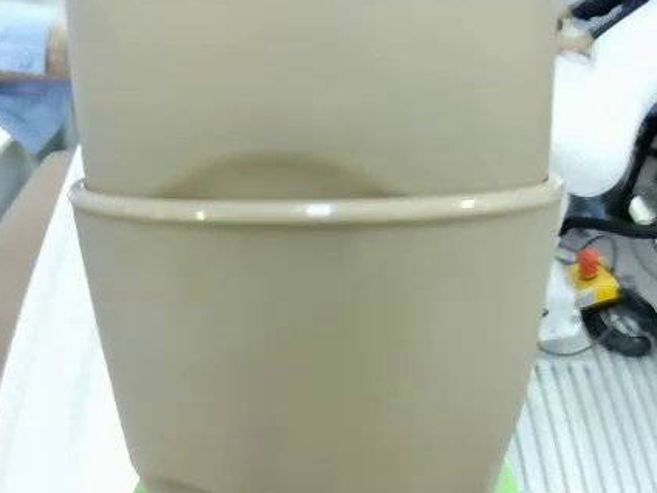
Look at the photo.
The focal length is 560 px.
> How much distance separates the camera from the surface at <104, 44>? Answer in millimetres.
60
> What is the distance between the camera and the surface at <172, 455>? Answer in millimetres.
73
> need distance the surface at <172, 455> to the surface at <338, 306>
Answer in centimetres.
3.4
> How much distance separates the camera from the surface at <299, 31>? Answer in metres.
0.054
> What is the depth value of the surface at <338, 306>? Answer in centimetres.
6.1
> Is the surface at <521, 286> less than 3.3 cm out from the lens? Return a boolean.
False
